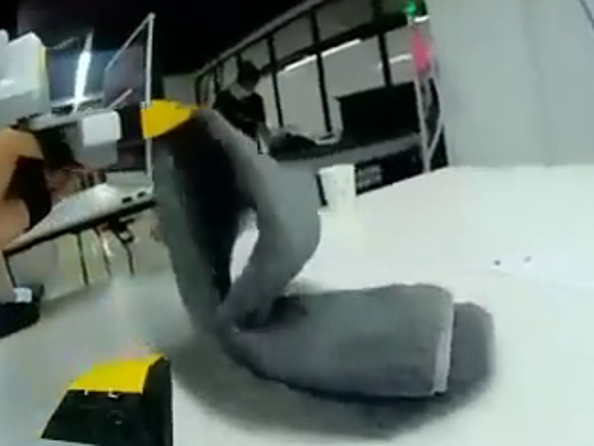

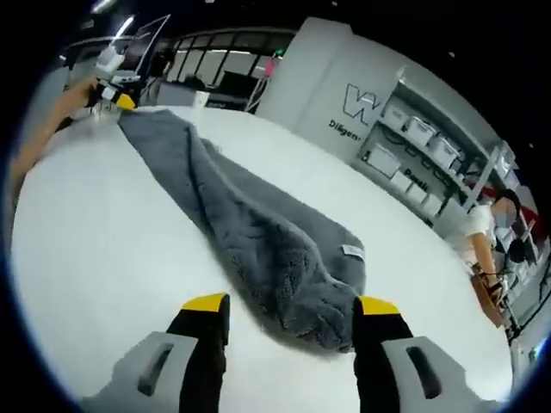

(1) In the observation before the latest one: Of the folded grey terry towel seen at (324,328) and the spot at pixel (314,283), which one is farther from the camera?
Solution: spot at pixel (314,283)
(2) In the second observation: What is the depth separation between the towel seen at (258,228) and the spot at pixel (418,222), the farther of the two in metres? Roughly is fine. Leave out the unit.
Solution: 0.6
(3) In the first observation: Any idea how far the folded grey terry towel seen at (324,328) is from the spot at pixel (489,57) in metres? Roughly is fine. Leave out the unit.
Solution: 2.6
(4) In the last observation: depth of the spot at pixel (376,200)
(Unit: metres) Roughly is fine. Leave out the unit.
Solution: 0.6
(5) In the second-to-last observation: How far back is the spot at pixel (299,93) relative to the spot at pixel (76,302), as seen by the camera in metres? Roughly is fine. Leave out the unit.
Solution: 4.2
